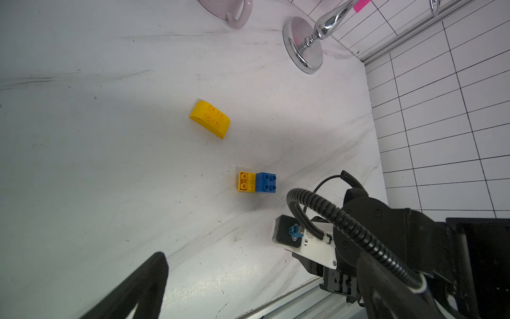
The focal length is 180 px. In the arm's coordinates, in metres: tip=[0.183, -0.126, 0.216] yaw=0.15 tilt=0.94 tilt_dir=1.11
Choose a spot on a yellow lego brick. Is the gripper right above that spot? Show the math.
Yellow lego brick: at (206, 114)
Spot straight below the gripper: (173, 229)
Offset right in the picture ≈ 0.024 m
Offset up in the picture ≈ 0.163 m
Picture right, in the arm's axes = (cos(yaw), sin(yaw)) = (cos(0.15), sin(0.15)) = (0.989, 0.149)
Picture up, in the arm's axes = (-sin(yaw), cos(yaw)) = (-0.149, 0.989)
Move = offset right × picture right + offset up × picture up = 0.024 × (0.989, 0.149) + 0.163 × (-0.149, 0.989) = (-0.001, 0.165) m
New position = tip + move = (0.183, -0.126) + (-0.001, 0.165) = (0.182, 0.039) m
Distance to move = √((-0.001)² + 0.165²) = 0.165 m
Lined up (within 0.02 m)? 0.165 ≥ 0.02, so no
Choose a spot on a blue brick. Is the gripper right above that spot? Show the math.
Blue brick: at (264, 178)
Spot straight below the gripper: (173, 229)
Offset right in the picture ≈ 0.125 m
Offset up in the picture ≈ 0.074 m
Picture right, in the arm's axes = (cos(yaw), sin(yaw)) = (cos(0.15), sin(0.15)) = (0.989, 0.149)
Picture up, in the arm's axes = (-sin(yaw), cos(yaw)) = (-0.149, 0.989)
Move = offset right × picture right + offset up × picture up = 0.125 × (0.989, 0.149) + 0.074 × (-0.149, 0.989) = (0.113, 0.092) m
New position = tip + move = (0.183, -0.126) + (0.113, 0.092) = (0.296, -0.034) m
Distance to move = √(0.113² + 0.092²) = 0.146 m
Lined up (within 0.02 m)? 0.146 ≥ 0.02, so no
